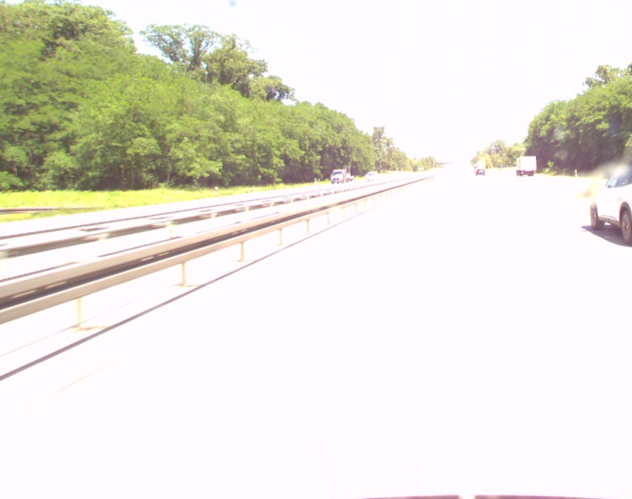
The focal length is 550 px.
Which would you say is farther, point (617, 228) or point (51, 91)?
point (51, 91)

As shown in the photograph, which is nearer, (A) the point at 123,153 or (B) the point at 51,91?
(A) the point at 123,153

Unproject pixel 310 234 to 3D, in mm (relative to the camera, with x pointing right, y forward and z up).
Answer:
(2, 13743, 409)

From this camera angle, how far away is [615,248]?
9182mm

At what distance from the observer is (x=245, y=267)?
957cm

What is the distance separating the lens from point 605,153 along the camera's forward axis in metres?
65.2

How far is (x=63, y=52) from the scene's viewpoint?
79.4m

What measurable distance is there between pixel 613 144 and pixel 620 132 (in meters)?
3.35

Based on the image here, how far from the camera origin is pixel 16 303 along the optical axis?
16.3 ft

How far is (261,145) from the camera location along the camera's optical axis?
7787cm

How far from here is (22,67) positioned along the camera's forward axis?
70.0 m

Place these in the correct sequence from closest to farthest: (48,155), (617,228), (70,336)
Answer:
(70,336) < (617,228) < (48,155)

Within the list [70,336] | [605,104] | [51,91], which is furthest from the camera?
[51,91]

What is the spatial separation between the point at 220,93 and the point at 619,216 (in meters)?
63.3

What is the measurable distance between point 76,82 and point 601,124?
6414 centimetres

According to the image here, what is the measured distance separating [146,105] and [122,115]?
2510 mm

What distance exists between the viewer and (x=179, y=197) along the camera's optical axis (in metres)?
57.4

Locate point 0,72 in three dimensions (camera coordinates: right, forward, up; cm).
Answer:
(-3401, 6987, 2036)

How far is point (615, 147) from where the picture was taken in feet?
204

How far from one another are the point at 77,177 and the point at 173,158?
52.8 ft

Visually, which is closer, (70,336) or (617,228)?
(70,336)

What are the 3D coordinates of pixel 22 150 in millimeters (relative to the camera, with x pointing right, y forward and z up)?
(-31755, 71298, 11823)

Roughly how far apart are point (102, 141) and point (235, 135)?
13035 millimetres
